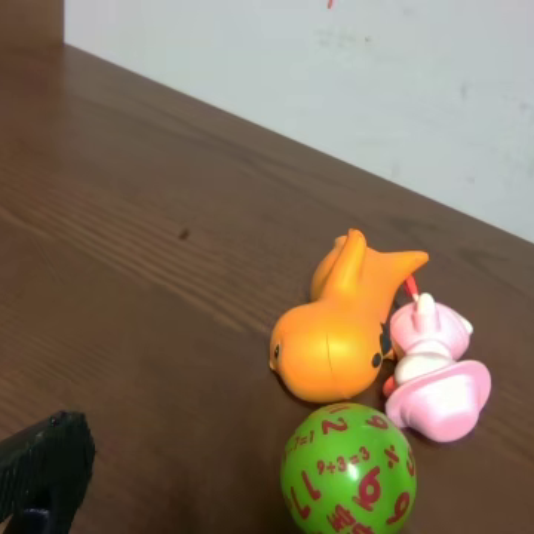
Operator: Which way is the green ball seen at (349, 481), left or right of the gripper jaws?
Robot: Right, that's it.
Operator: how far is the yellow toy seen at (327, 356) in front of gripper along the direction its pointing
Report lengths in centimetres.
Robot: Around 15.3 cm forward.
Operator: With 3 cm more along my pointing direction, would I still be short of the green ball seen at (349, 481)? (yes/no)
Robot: Yes
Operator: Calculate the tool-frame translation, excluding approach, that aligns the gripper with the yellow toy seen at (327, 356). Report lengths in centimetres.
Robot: Move the gripper 0.8 cm right and 9.3 cm down.
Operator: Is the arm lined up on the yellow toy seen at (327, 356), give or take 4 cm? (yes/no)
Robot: No
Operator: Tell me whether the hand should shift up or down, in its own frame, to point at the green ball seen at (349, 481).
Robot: The gripper should go down.
